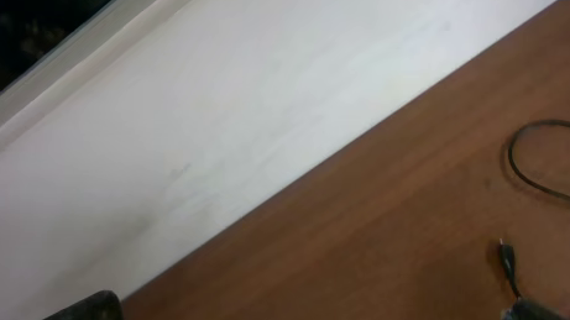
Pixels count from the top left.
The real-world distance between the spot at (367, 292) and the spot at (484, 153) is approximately 10.5 inches.
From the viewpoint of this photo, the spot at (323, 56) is 22.1 inches away.
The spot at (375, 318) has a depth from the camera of 21.2 inches.
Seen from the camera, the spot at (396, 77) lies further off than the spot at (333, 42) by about 3.3 inches.
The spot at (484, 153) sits 22.5 inches from the camera.
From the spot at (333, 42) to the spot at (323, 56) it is 0.9 inches.
